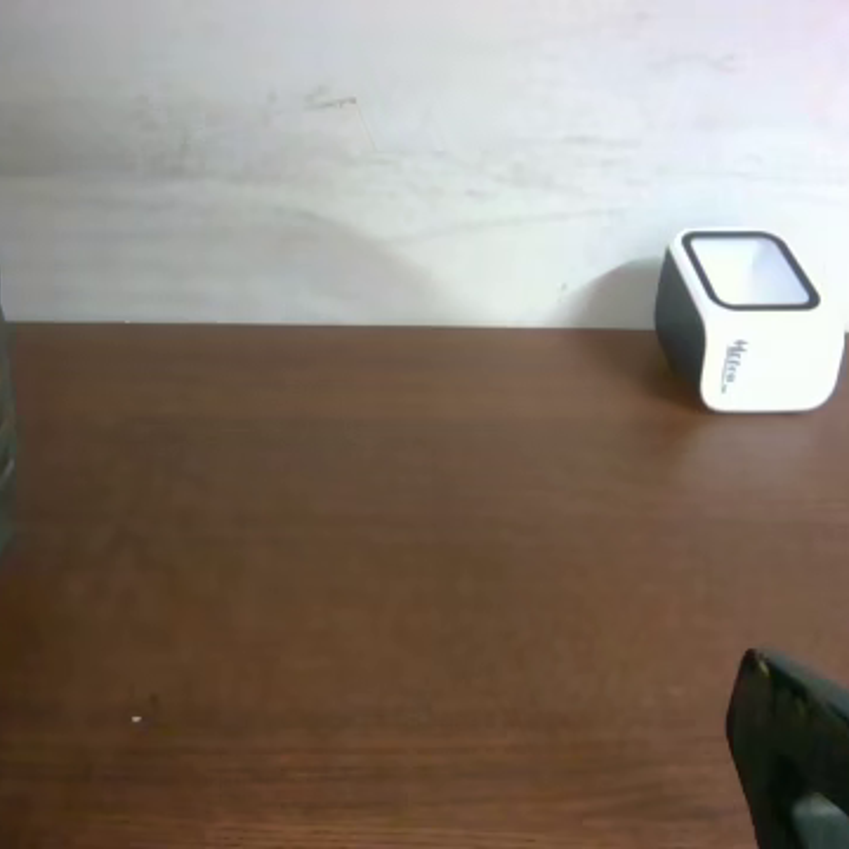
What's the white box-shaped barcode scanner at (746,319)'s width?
Roughly 12 centimeters
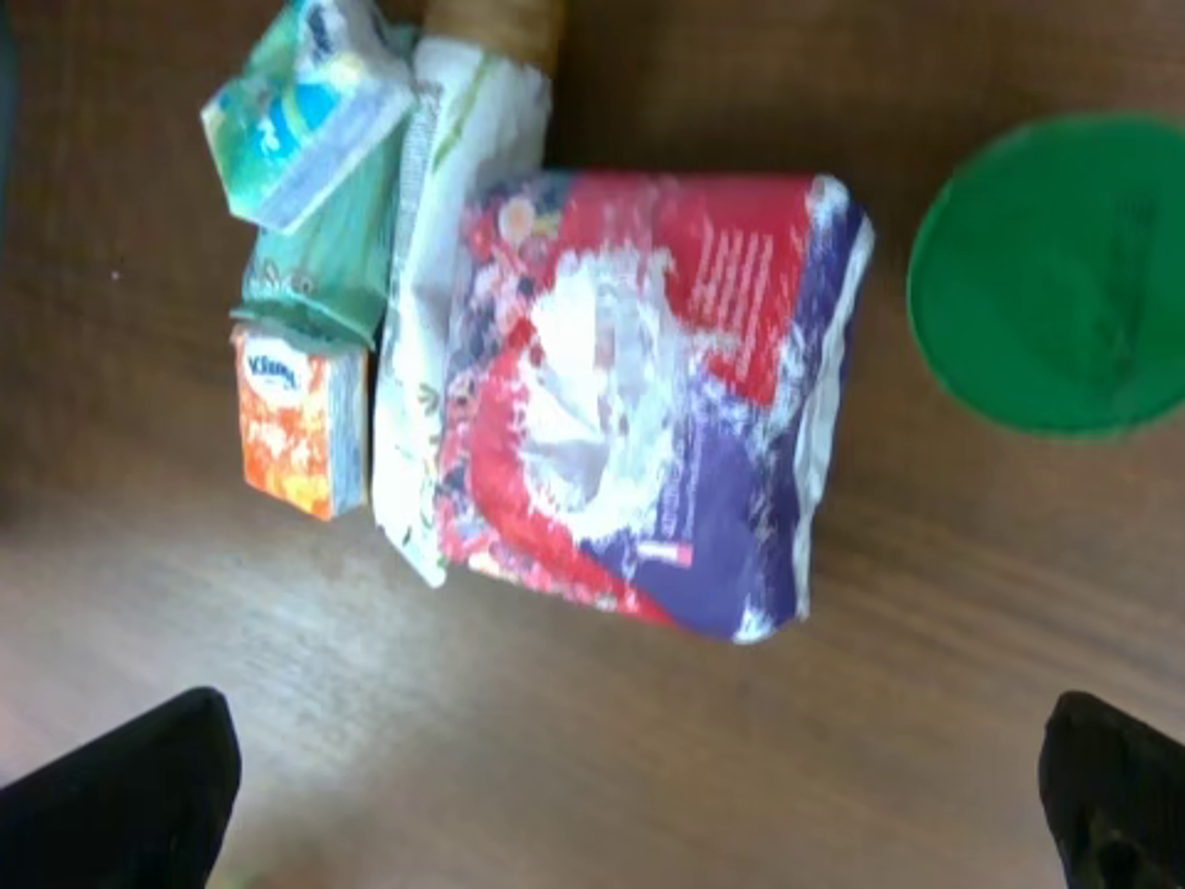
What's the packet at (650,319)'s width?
Roughly 13 centimeters
